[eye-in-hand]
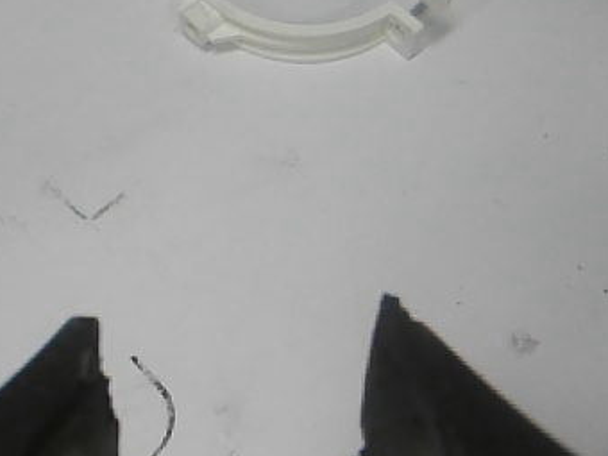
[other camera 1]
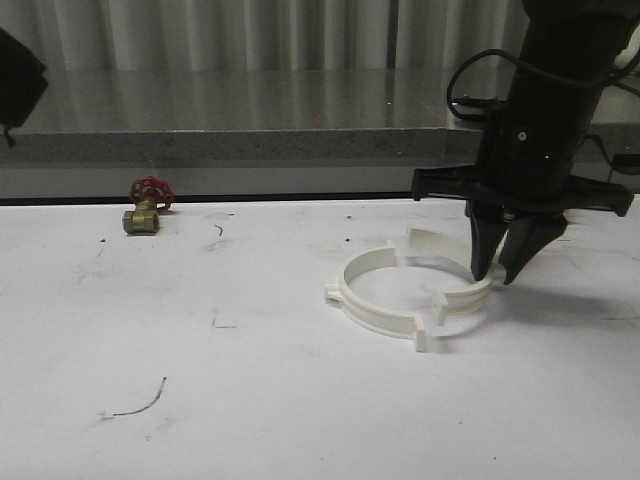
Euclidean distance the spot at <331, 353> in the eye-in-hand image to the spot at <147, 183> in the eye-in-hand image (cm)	10.5
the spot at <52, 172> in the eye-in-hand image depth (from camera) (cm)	36.6
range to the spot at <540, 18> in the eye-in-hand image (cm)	41.5
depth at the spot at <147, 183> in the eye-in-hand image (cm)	36.6
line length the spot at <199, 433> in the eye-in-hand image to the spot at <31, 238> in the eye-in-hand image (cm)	10.5
